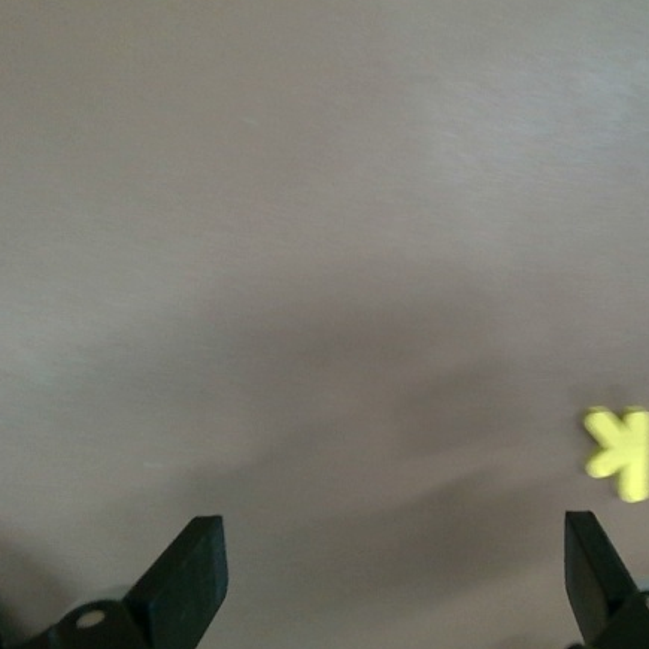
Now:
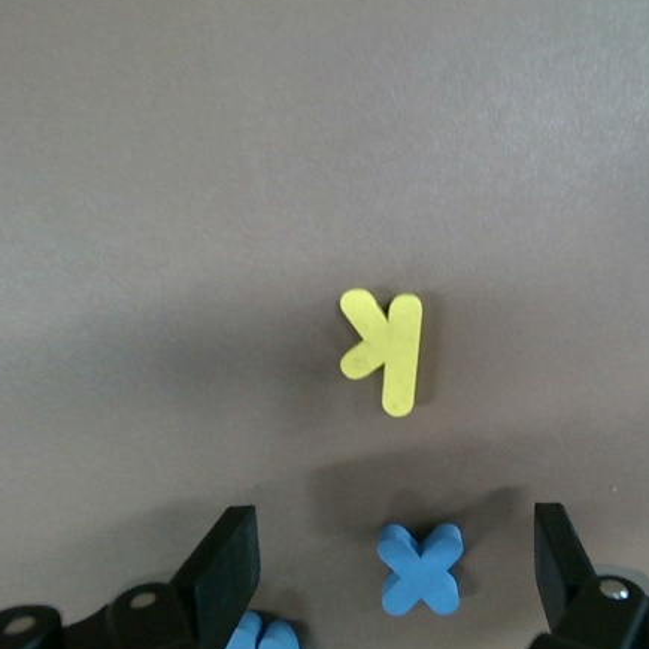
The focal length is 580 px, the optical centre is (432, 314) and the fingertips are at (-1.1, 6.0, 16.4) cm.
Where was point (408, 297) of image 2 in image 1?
[642, 409]
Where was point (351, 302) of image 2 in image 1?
[593, 421]
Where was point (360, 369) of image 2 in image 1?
[601, 470]
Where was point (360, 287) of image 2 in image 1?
[599, 404]
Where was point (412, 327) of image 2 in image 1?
[645, 434]
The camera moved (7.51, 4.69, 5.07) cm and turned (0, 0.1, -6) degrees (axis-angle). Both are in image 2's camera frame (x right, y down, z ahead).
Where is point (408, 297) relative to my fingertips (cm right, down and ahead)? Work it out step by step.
In image 1: (642, 409)
Lens distortion: small
Corrected for the turn = (642, 409) rotated by (0, -0.1, 6) degrees = (630, 430)
Shift in x = 630 - 408 = 222 px
Pixels from centre = 630 - 432 = 198 px
Depth = (focal length * move right - pixels from centre * move ahead) / shift = (580 * 7.51 - 198 * 5.07) / 222 = (4355.8 - 1003.86) / 222 = 3351.94 / 222 = 15.1 cm
Right of the camera = (x - centre x) * depth / focal length = (408 - 432) * 15.1 / 580 = -0.6 cm
Down from the camera = (y - centre y) * depth / focal length = (297 - 314) * 15.1 / 580 = -0.4 cm
Offset = (right, down, depth) - fingertips = (-0.6, -0.4, 15.1) - (-1.1, 6.0, 16.4) = (0.5, -6.4, -1.3) cm
Is that point where the fingertips would close? no
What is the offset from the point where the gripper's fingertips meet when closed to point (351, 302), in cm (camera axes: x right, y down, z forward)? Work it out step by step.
In image 1: (593, 421)
Lens distortion: small
Corrected for the turn = (593, 421) rotated by (0, -0.1, 6) degrees = (580, 437)
Shift in x = 580 - 351 = 229 px
Pixels from centre = 580 - 432 = 148 px
Depth = (focal length * move right - pixels from centre * move ahead) / shift = (580 * 7.51 - 148 * 5.07) / 229 = (4355.8 - 750.36) / 229 = 3605.44 / 229 = 15.7 cm
Right of the camera = (x - centre x) * depth / focal length = (351 - 432) * 15.7 / 580 = -2.2 cm
Down from the camera = (y - centre y) * depth / focal length = (302 - 314) * 15.7 / 580 = -0.3 cm
Offset = (right, down, depth) - fingertips = (-2.2, -0.3, 15.7) - (-1.1, 6.0, 16.4) = (-1.1, -6.3, -0.7) cm
Is that point where the fingertips would close? no
